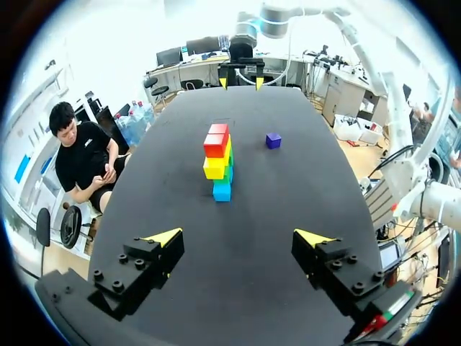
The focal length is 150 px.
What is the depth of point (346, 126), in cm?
147.6
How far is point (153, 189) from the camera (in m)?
0.33
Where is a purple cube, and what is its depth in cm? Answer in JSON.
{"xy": [272, 138], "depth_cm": 37.5}
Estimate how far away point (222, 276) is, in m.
0.21
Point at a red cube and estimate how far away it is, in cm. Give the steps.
Pixel: (215, 143)
Opposite edges: (216, 134), (216, 157)
Apparent span = 157 - 134 = 23 px
Real span ≈ 4.0 cm
Distance from the camera = focal length * real span / apparent span = 150 * 4.0 / 23 = 26.1 cm
